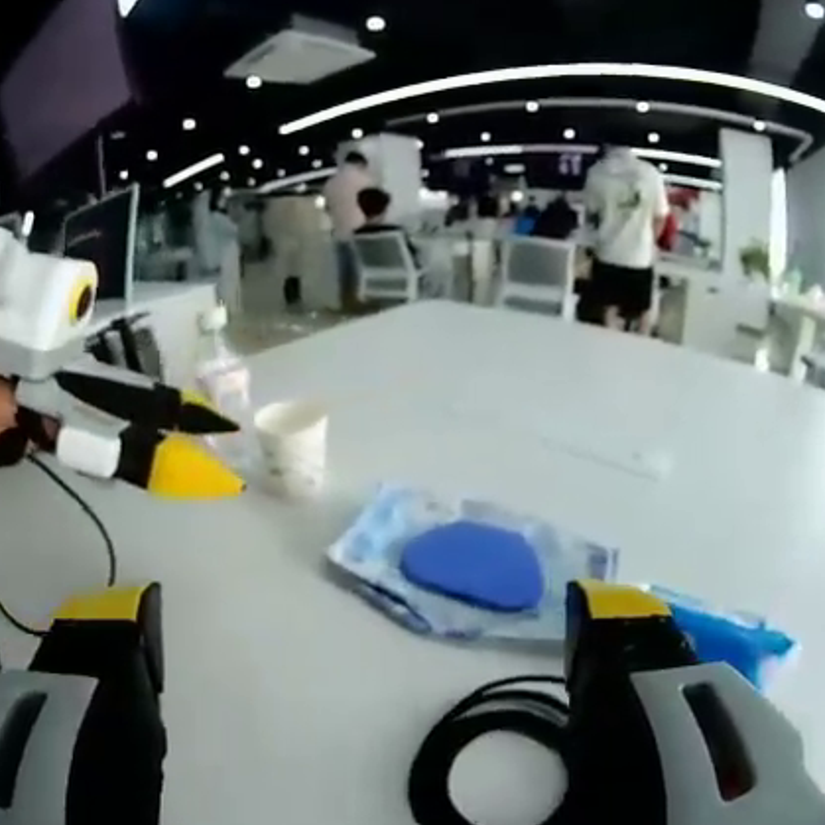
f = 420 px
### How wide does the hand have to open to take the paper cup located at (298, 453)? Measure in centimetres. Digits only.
5.9

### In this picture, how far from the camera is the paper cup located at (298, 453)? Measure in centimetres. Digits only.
36.8

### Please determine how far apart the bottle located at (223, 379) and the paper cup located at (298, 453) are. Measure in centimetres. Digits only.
12.0

